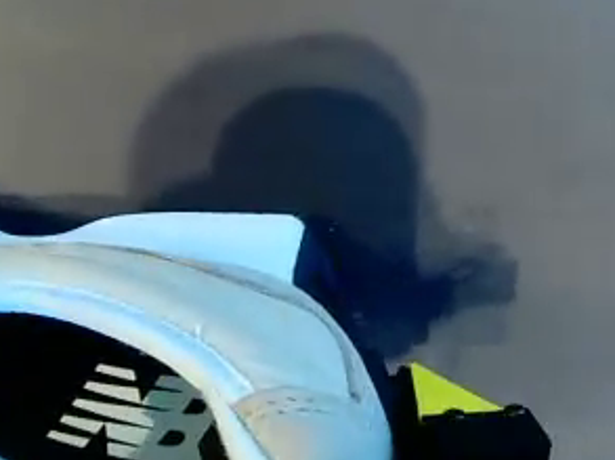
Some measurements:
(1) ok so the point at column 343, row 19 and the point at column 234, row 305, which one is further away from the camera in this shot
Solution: The point at column 343, row 19
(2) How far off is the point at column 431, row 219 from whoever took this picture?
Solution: Roughly 0.155 m
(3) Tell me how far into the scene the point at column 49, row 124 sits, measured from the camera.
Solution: Roughly 0.152 m
